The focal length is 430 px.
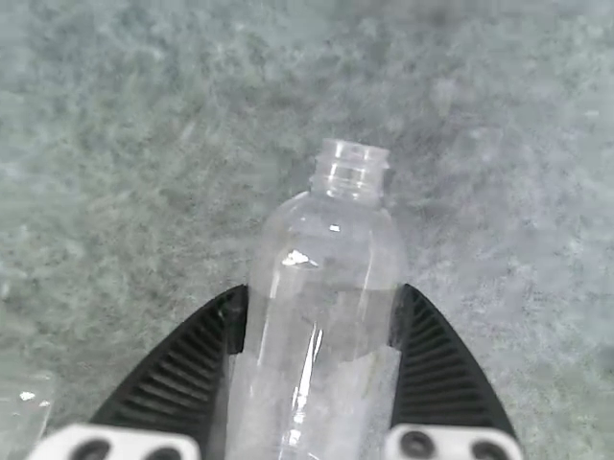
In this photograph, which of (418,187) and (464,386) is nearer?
(464,386)

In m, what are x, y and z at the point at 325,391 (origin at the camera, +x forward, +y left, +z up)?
(0.148, -0.007, -0.055)

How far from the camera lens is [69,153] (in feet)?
0.44

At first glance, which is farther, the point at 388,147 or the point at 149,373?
the point at 388,147

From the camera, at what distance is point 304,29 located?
137mm

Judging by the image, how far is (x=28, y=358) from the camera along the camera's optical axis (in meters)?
0.15

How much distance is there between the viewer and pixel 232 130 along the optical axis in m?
0.14

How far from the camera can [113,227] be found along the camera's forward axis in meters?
0.14

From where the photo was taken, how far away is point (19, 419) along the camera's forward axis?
0.499 ft

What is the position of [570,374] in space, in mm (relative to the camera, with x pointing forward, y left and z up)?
(190, -116, -64)

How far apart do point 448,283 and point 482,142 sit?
2.12 inches

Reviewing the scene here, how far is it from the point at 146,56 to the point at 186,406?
10.1 cm

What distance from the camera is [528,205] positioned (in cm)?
16.5

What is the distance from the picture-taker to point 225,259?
0.15 metres

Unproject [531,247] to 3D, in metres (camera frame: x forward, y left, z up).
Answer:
(0.170, -0.088, -0.008)

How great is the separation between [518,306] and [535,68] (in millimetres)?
90

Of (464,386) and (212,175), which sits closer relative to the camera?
(464,386)

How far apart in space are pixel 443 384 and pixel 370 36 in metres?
0.11

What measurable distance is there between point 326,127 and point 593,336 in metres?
0.15

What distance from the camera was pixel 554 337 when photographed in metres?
0.18

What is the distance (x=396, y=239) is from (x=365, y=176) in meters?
0.03
